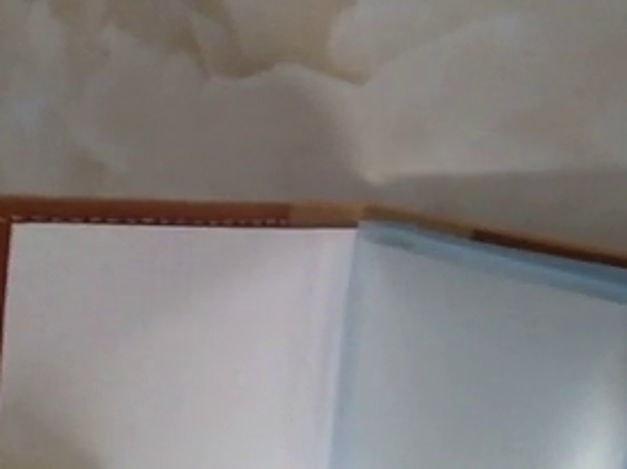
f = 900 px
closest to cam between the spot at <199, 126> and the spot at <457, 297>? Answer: the spot at <457, 297>
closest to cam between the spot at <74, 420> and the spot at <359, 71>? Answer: the spot at <74, 420>
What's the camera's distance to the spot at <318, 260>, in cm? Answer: roughly 16.1 centimetres
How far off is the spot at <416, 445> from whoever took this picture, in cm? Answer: roughly 15.4 centimetres
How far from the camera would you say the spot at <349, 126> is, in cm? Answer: roughly 17.7 centimetres
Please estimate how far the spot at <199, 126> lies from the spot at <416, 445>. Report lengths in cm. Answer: roughly 8.1 centimetres
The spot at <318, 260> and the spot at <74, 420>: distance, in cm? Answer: roughly 5.0 centimetres
